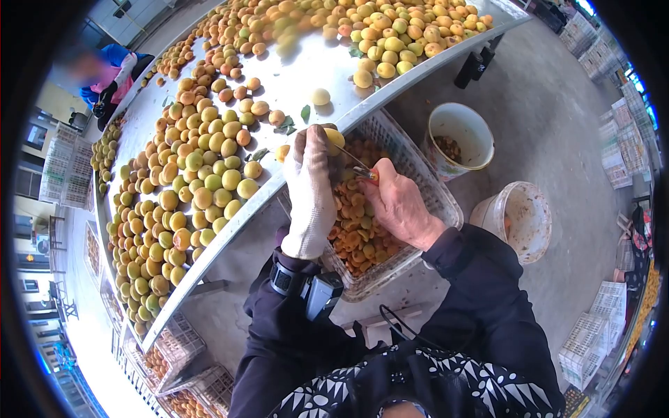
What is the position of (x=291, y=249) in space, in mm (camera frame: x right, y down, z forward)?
(-60, 32, 248)

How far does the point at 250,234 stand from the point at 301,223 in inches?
23.50

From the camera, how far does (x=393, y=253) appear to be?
0.677 metres

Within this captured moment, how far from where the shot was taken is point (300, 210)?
0.777ft

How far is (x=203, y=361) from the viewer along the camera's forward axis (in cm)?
80.4

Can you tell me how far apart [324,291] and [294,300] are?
0.058m

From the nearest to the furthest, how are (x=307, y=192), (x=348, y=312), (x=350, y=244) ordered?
(x=307, y=192) < (x=350, y=244) < (x=348, y=312)

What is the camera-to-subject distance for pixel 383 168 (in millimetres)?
269

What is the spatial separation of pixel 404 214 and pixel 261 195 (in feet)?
0.730

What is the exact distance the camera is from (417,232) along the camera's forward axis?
278mm

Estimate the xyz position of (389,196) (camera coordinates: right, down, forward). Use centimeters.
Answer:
(5.9, -3.2, 26.5)

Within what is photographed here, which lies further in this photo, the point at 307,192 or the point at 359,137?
the point at 359,137

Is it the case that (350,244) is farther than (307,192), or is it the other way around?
(350,244)

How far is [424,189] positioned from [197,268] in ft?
1.901

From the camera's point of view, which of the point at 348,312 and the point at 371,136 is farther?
the point at 348,312

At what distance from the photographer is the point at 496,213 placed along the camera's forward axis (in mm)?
504

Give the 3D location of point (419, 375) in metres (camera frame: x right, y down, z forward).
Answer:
(0.080, 0.158, 0.170)

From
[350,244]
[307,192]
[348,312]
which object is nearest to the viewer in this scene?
[307,192]

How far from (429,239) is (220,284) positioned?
86.2 cm

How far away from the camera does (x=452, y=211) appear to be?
487 mm

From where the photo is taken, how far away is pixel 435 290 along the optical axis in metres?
0.723

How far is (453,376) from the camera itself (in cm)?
18.8

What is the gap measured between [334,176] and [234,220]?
19.3 centimetres
